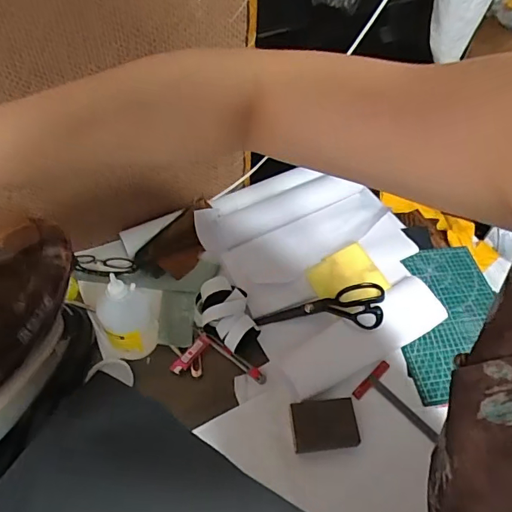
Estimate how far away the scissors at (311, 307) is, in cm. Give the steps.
Edge pixels: (254, 319), (382, 322)
Actual span across the line of sight ≈ 22.2 cm
Span in pixels = √((382 − 254)² + (322 − 319)²) = 128 px
Focal length ≈ 460 px
Depth = focal length × actual span ÷ span in pixels = 460 × 22.2 ÷ 128 = 79.8 cm
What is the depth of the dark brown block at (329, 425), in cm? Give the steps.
Edge pixels: (292, 429), (357, 421)
Actual span across the line of sight ≈ 9.9 cm
Span in pixels = √((357 − 292)² + (429 − 421)²) = 65 px
Depth = focal length × actual span ÷ span in pixels = 460 × 9.9 ÷ 65 = 70.1 cm
